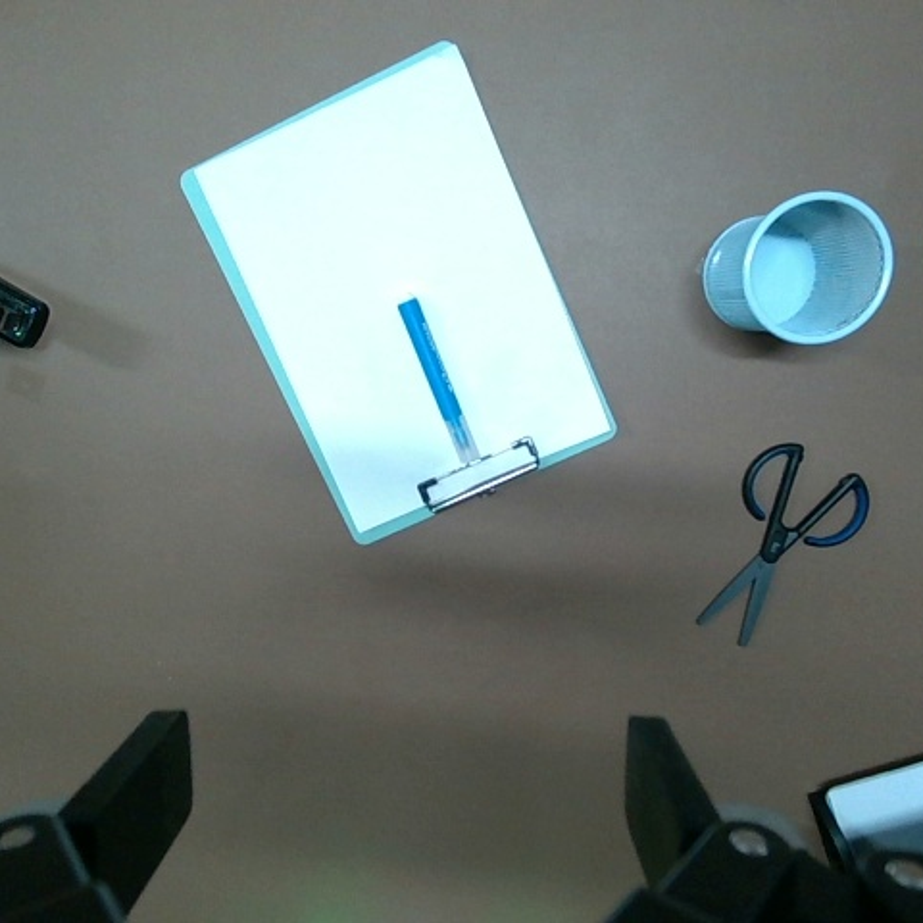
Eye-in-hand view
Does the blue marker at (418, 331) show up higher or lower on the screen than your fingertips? higher
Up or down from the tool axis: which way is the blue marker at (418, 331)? up
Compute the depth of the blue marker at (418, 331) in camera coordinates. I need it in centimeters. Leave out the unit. 54.6
